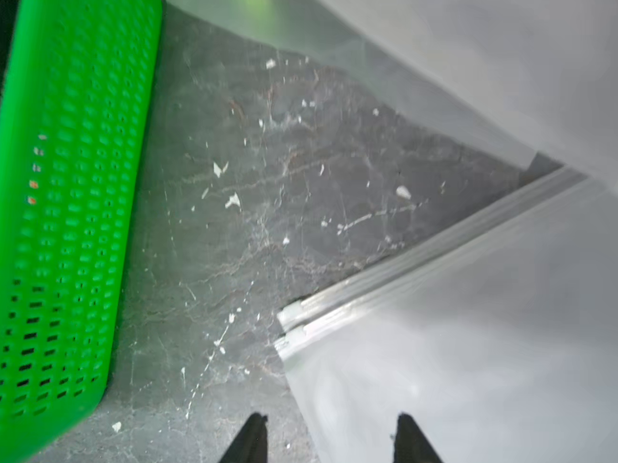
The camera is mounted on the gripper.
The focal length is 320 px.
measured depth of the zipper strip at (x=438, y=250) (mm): 173
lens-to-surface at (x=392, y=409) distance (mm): 169
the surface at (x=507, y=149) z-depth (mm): 167
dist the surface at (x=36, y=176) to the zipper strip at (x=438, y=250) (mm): 197
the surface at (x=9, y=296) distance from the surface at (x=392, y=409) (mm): 188
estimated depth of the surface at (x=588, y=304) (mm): 145
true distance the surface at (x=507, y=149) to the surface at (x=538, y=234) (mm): 45
